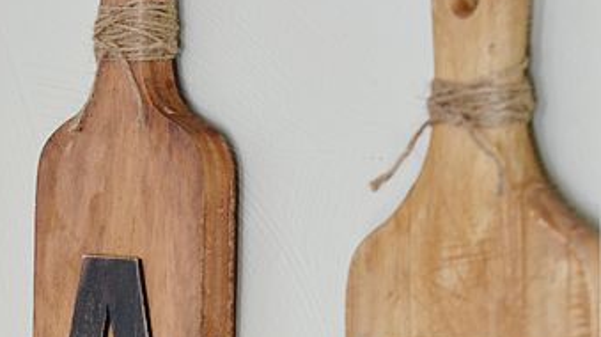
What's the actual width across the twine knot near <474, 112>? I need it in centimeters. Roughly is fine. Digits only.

6

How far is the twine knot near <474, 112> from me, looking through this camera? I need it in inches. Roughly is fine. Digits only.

54

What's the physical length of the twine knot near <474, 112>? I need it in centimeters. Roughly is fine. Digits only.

9

